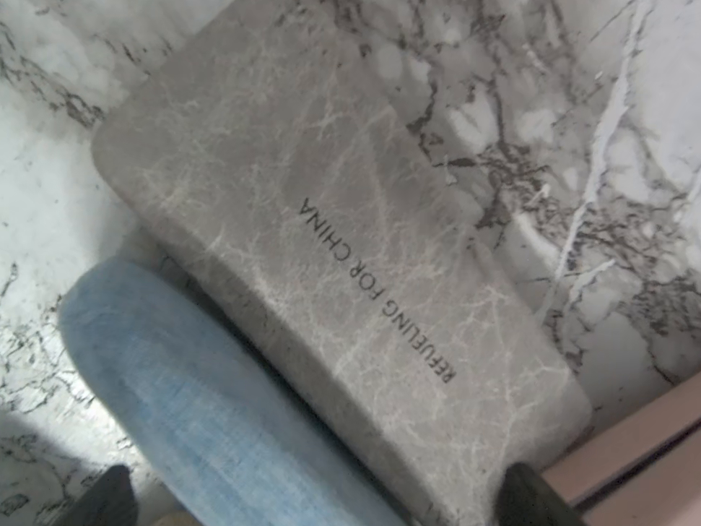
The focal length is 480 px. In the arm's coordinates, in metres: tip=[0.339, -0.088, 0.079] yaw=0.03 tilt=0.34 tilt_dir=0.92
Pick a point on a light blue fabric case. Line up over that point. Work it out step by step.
Light blue fabric case: pixel (236, 434)
Going straight down, the gripper lands at: (290, 436)
Gap right in the picture ≈ -0.012 m
Gap up in the picture ≈ 0.004 m
Picture right, in the arm's axes = (cos(yaw), sin(yaw)) = (cos(0.03), sin(0.03)) = (1.000, 0.030)
Picture up, in the arm's axes = (-sin(yaw), cos(yaw)) = (-0.030, 1.000)
Move = gap right · picture right + gap up · picture up = -0.012 · (1.000, 0.030) + 0.004 · (-0.030, 1.000) = (-0.012, 0.004) m
New position = tip + move = (0.339, -0.088) + (-0.012, 0.004) = (0.327, -0.084) m
Length of the move = √((-0.012)² + 0.004²) = 0.013 m
Lined up already (within 0.02 m)? 0.013 < 0.02, so yes
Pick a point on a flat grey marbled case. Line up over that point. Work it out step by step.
Flat grey marbled case: pixel (334, 262)
Going straight down, the gripper lands at: (290, 436)
Gap right in the picture ≈ 0.016 m
Gap up in the picture ≈ 0.032 m
Picture right, in the arm's axes = (cos(yaw), sin(yaw)) = (cos(0.03), sin(0.03)) = (1.000, 0.030)
Picture up, in the arm's axes = (-sin(yaw), cos(yaw)) = (-0.030, 1.000)
Move = gap right · picture right + gap up · picture up = 0.016 · (1.000, 0.030) + 0.032 · (-0.030, 1.000) = (0.015, 0.032) m
New position = tip + move = (0.339, -0.088) + (0.015, 0.032) = (0.354, -0.056) m
Length of the move = √(0.015² + 0.032²) = 0.035 m
Lined up already (within 0.02 m)? 0.035 ≥ 0.02, so no
